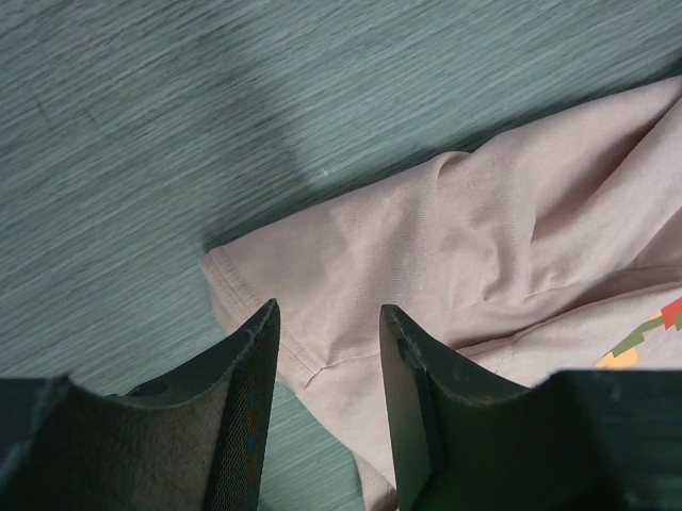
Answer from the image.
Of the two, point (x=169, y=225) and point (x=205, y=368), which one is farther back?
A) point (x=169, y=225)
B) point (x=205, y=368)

A) point (x=169, y=225)

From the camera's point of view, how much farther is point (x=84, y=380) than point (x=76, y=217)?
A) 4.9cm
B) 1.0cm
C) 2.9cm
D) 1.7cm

C) 2.9cm

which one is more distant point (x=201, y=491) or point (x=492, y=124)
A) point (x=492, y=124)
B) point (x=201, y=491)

A) point (x=492, y=124)

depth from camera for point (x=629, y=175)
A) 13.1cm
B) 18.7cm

B) 18.7cm

